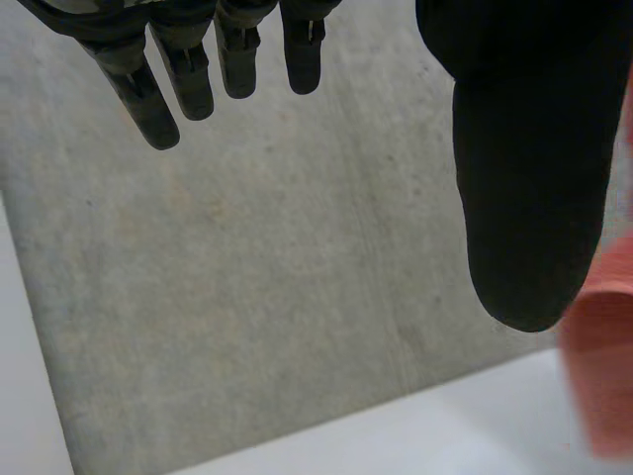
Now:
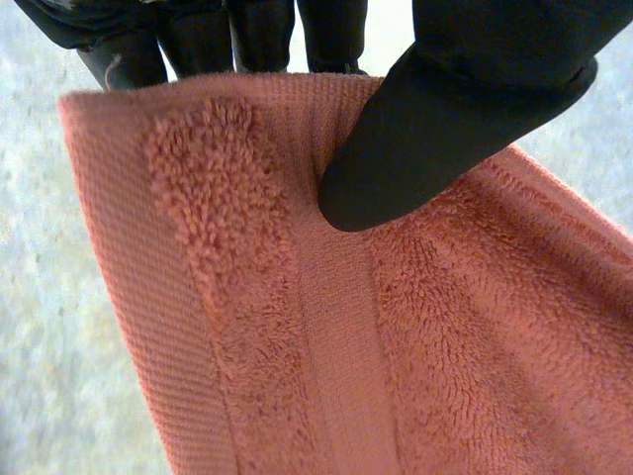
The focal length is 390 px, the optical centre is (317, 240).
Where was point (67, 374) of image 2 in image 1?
[94, 260]
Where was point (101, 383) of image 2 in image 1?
[124, 272]
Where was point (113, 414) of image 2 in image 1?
[134, 300]
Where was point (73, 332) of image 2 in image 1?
[100, 223]
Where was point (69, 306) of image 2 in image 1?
[98, 198]
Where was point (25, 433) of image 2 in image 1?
[58, 305]
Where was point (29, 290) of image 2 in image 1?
[60, 179]
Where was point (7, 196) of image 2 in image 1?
[39, 83]
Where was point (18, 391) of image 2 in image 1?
[52, 269]
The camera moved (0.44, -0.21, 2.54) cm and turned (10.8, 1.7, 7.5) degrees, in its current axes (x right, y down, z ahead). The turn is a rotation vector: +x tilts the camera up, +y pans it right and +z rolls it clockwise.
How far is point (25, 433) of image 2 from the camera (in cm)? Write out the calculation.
Same point in image 1: (58, 305)
Lens distortion: small
Without the rotation = (58, 305) rotated by (-10.8, -1.7, -7.5) degrees = (41, 424)
Parallax in x = 41 - 25 = 16 px
Pixels from centre = 41 - 317 = -276 px
Depth = (focal length * move right - pixels from centre * move ahead) / parallax = (390 * 0.44 - (-276) * 2.54) / 16 = (171.6 - (-701.04)) / 16 = 872.64 / 16 = 54.5 cm
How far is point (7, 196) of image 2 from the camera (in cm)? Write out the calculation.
Same point in image 1: (39, 83)
Lens distortion: small
Without the rotation = (39, 83) rotated by (-10.8, -1.7, -7.5) degrees = (22, 197)
Parallax in x = 22 - 7 = 15 px
Pixels from centre = 22 - 317 = -295 px
Depth = (focal length * move right - pixels from centre * move ahead) / parallax = (390 * 0.44 - (-295) * 2.54) / 15 = (171.6 - (-749.3)) / 15 = 920.9 / 15 = 61.4 cm
